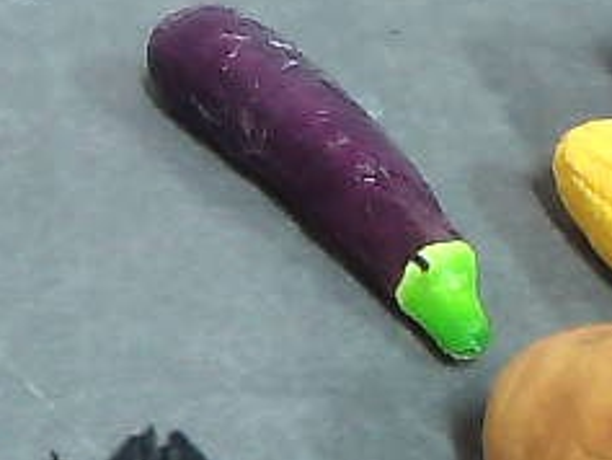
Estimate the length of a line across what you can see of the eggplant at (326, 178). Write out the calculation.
True size ≈ 3.9 cm
Endpoints: (292, 218), (376, 122)
Size in the image = √((376 − 292)² + (218 − 122)²) = 128 px
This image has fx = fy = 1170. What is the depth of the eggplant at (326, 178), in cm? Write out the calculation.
Depth = focal length × true size / size in the image = 1170 × 3.9 / 128 = 35.6 cm
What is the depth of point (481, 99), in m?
0.467
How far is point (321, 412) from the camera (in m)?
0.303
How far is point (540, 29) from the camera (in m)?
0.532
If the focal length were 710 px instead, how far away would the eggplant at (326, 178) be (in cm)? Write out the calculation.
Depth = focal length × true size / size in the image = 710 × 3.9 / 128 = 21.6 cm
